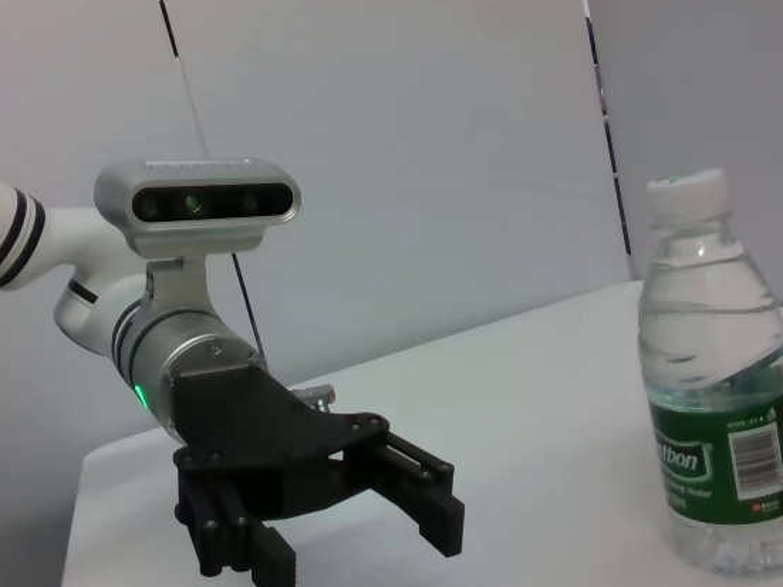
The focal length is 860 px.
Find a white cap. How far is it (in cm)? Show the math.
Position in the image: (692, 196)
Edges: (685, 175), (694, 222)
Apparent size = √((694 - 685)² + (222 - 175)²) = 48 px
Real size ≈ 2.0 cm
Distance from the camera = focal length · real size / apparent size = 860 · 2.0 / 48 = 35.8 cm
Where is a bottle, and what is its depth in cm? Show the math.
Position in the image: (708, 316)
Edges: (710, 171), (710, 569)
Apparent size = 569 - 171 = 398 px
Real size ≈ 17.5 cm
Distance from the camera = focal length · real size / apparent size = 860 · 17.5 / 398 = 37.8 cm
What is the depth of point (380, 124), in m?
0.841
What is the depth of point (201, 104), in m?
0.809
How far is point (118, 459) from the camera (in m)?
0.768
